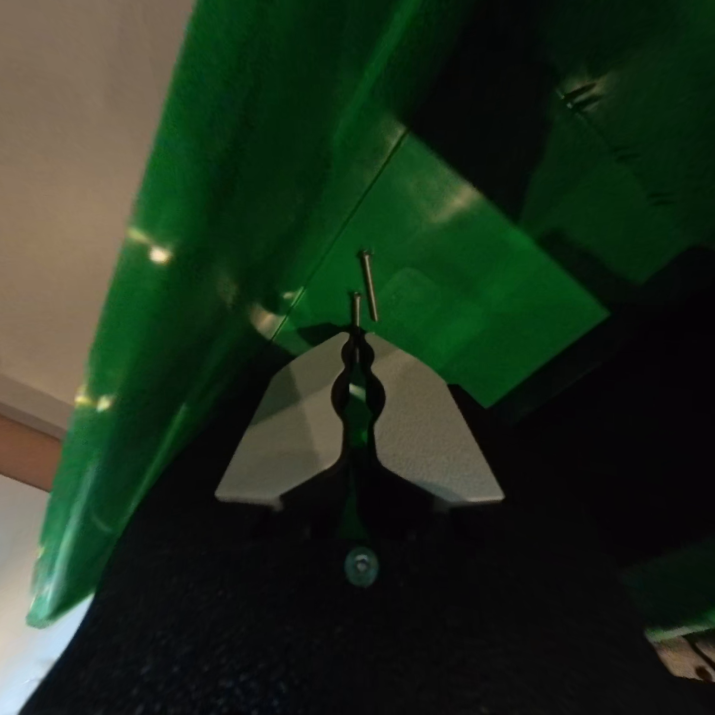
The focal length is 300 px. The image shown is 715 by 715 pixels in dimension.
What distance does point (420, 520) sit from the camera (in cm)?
6.8

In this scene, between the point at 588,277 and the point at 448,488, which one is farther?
the point at 588,277

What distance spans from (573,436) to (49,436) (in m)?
0.309

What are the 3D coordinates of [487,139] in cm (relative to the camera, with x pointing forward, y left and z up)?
(10.5, -4.6, 7.6)

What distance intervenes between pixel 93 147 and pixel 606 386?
233 millimetres

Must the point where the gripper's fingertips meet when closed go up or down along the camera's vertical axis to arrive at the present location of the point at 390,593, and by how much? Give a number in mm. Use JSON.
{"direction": "down", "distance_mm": 46}

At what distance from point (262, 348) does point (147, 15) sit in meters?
0.119

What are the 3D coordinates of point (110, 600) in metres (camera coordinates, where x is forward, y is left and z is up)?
(0.049, 0.040, -0.040)

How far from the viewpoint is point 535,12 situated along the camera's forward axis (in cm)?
8.9

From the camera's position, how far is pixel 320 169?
8.9 centimetres

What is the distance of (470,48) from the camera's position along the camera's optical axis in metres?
0.094

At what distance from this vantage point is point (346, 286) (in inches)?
5.31

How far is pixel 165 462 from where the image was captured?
0.263 feet

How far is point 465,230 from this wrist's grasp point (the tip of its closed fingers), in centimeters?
6.5

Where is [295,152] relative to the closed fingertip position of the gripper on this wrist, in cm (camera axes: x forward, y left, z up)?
(-9.8, 1.0, 2.2)

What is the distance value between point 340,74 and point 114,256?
12.9 cm

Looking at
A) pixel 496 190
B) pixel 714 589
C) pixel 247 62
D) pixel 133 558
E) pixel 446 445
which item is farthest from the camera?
pixel 714 589

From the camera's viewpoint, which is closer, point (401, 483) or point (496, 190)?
point (401, 483)

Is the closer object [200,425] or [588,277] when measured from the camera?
[200,425]

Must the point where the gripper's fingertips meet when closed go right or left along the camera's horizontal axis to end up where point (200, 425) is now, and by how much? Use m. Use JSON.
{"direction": "left", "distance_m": 0.049}

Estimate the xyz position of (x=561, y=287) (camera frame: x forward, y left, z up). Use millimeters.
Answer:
(128, -87, 30)

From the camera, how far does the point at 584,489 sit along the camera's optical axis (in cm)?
11.9

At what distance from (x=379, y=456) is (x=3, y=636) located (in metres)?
0.574

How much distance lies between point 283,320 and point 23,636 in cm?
52.4

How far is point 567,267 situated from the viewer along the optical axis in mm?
124

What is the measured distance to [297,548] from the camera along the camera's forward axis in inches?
2.04

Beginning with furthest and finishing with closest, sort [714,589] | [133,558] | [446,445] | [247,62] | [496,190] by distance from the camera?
1. [714,589]
2. [496,190]
3. [446,445]
4. [133,558]
5. [247,62]
